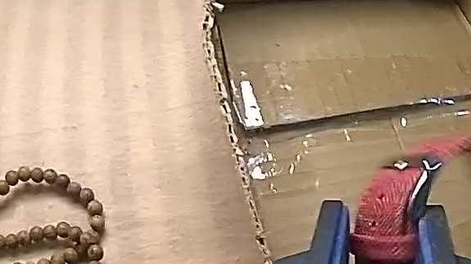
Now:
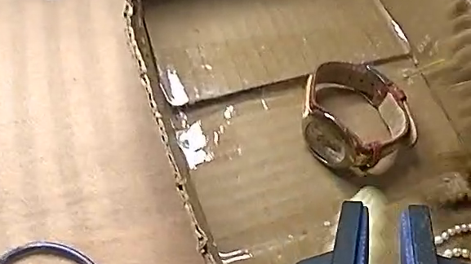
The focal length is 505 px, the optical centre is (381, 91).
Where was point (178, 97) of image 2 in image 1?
[252, 119]
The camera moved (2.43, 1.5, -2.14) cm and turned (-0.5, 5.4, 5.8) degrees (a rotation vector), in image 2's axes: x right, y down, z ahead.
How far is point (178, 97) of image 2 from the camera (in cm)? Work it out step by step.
Same point in image 1: (252, 119)
Lens distortion: too large to triangulate
Estimated depth ≈ 24.2 cm
